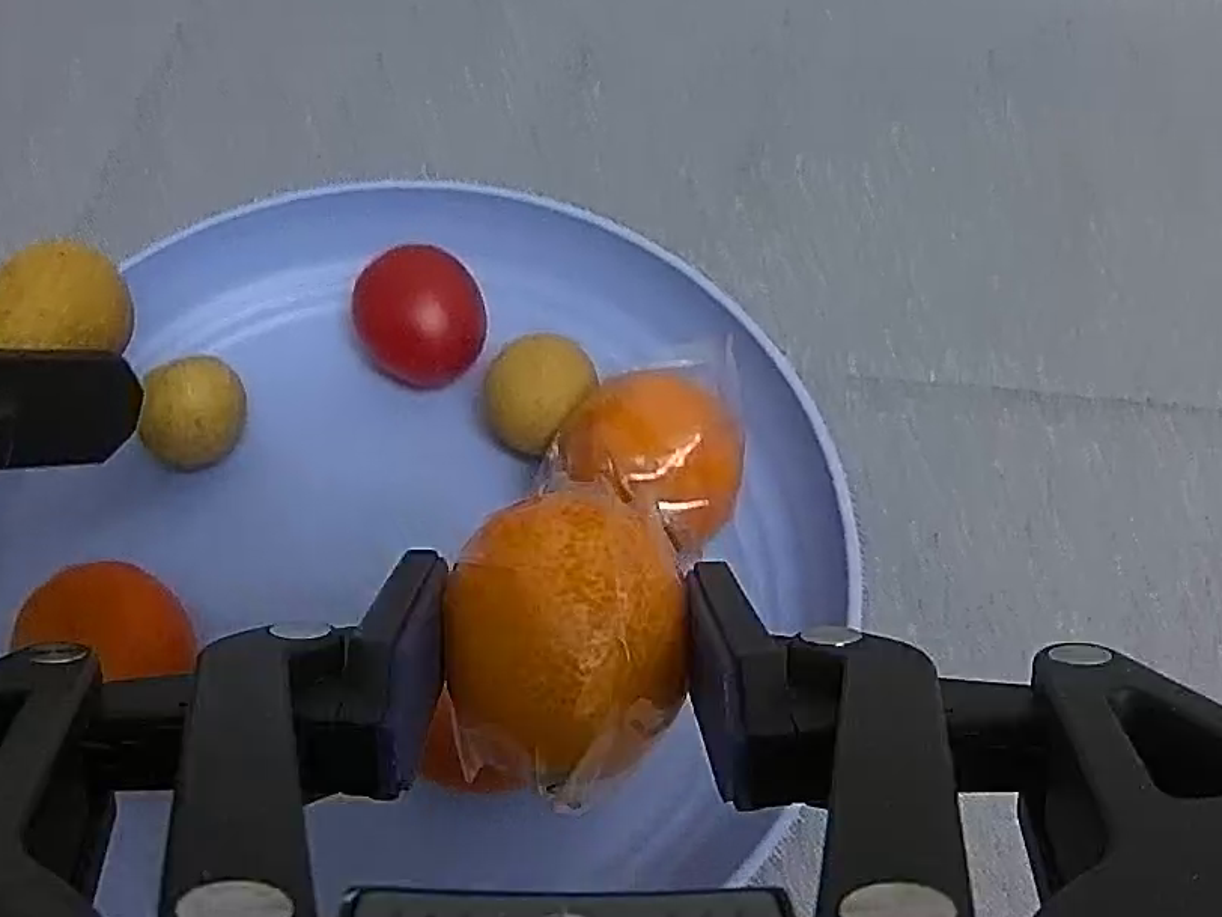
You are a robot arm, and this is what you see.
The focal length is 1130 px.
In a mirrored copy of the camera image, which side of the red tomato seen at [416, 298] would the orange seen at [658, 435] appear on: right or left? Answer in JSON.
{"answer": "left"}
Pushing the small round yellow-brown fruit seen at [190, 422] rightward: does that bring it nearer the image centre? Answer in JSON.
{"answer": "yes"}
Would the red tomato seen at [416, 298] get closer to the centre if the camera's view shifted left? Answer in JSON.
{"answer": "yes"}
